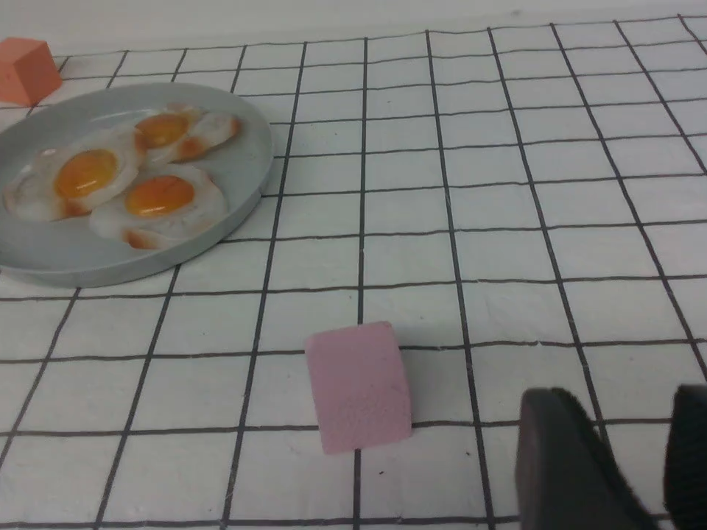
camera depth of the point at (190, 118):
43.8 cm
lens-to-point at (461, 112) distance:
43.6 cm
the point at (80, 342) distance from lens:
31.4 cm
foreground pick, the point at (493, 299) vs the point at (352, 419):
the point at (352, 419)
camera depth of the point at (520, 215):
35.5 cm
